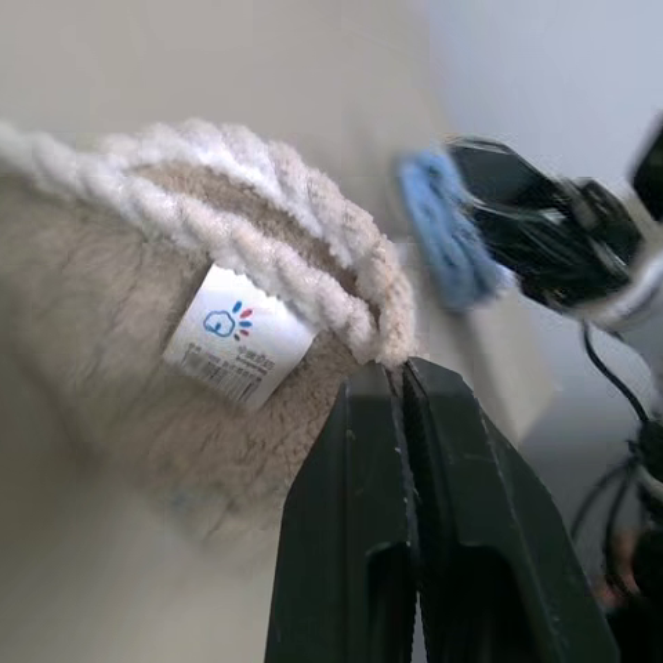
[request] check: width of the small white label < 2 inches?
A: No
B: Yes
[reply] B
